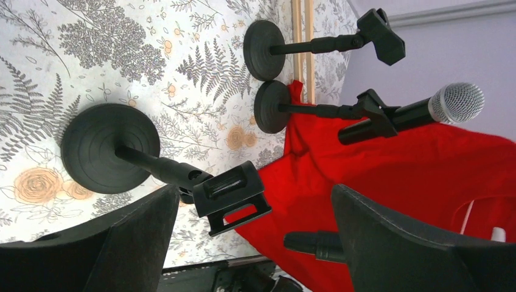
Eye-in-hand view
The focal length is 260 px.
Prompt: Find the depth of the black microphone near x=456, y=104. I need it in centimeters. Round it. Say it as you would aloud.
Response: Thirty-one centimetres.

Prompt: sideways offset the black microphone near x=456, y=104 vs gripper
I need it in centimeters. Round it. Say it as you would aloud.
Response: Right: twenty-four centimetres.

